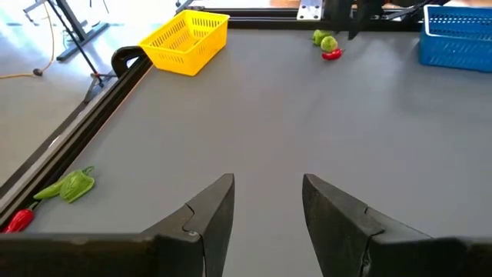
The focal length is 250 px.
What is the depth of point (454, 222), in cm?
24.8
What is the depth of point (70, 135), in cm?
35.5
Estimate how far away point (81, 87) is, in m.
1.96
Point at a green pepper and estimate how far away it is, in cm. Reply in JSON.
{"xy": [78, 185], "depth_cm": 29.8}
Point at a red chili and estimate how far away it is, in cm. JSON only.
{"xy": [23, 218], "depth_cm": 27.8}
